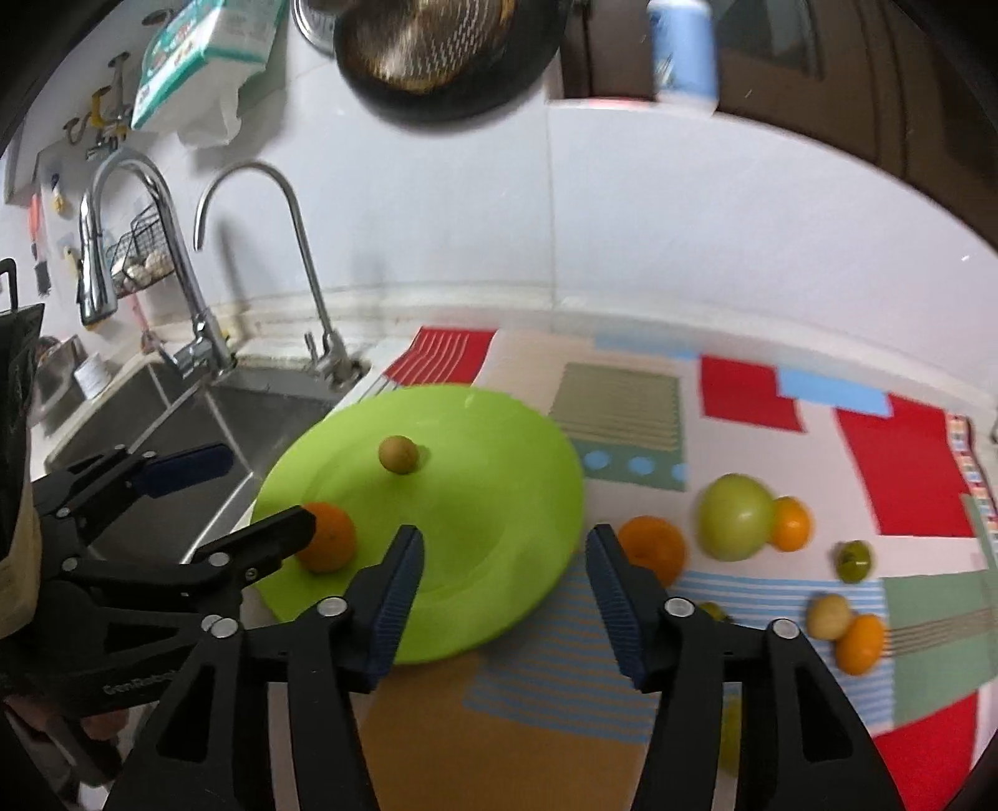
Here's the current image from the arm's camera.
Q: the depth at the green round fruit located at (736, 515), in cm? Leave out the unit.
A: 17.1
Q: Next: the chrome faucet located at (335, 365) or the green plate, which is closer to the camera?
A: green plate
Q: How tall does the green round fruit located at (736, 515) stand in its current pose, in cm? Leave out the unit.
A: 4.7
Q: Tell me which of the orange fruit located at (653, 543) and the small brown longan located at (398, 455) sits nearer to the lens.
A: orange fruit
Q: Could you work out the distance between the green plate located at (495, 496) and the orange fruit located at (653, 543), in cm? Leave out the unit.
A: 10.5
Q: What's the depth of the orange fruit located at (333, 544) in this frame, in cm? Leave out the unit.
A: 18.9
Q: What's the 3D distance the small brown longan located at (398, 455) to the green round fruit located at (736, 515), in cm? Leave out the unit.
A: 21.2
